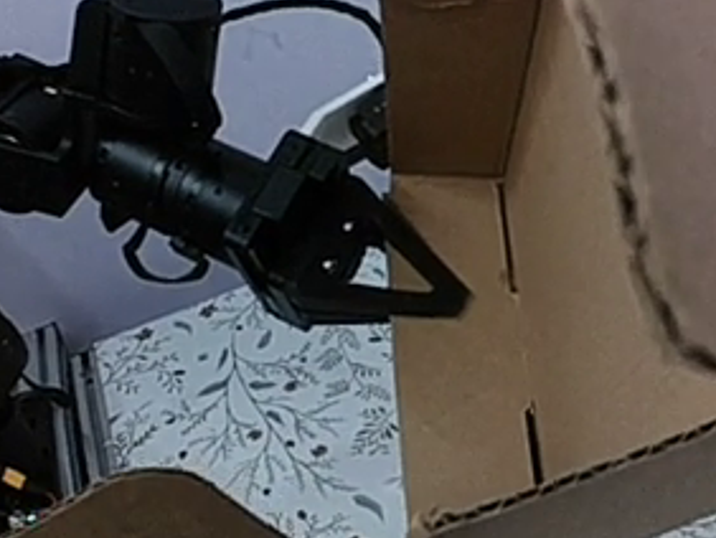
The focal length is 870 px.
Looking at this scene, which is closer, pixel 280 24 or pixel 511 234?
pixel 511 234

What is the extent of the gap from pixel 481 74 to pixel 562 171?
62 millimetres

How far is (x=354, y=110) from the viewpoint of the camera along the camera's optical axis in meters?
0.44

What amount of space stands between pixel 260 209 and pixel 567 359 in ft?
0.50

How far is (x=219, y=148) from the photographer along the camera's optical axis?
432 mm

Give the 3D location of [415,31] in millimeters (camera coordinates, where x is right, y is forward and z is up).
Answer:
(20, 303, 85)

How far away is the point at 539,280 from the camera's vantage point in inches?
14.17

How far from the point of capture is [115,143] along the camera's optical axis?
42.8 centimetres

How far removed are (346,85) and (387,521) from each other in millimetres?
447

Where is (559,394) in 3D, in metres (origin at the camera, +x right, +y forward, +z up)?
(0.080, 0.338, -0.051)

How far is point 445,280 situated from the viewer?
0.41 meters

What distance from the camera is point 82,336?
0.83 meters

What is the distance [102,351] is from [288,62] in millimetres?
320

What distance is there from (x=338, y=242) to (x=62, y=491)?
35.9 cm

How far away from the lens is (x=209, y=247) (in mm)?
426

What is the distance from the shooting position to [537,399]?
1.225ft

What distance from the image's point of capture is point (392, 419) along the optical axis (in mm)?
622

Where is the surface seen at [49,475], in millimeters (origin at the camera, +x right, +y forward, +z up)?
(-238, 628, -160)

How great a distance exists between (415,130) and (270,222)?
7.6cm
